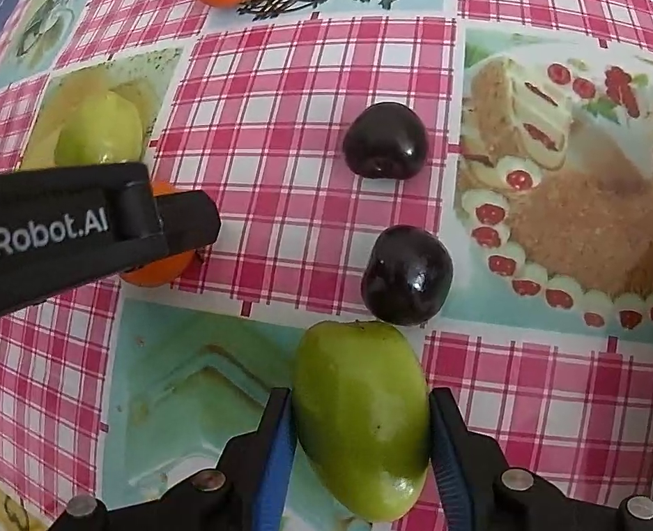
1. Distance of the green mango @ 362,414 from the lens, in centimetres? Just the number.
9.7
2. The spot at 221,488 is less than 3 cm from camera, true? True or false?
False.
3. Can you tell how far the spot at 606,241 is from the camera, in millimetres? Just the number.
118
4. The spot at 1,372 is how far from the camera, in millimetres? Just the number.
177
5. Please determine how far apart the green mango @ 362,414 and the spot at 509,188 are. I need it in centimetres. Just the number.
8.7
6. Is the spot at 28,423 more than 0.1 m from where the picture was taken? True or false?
True.
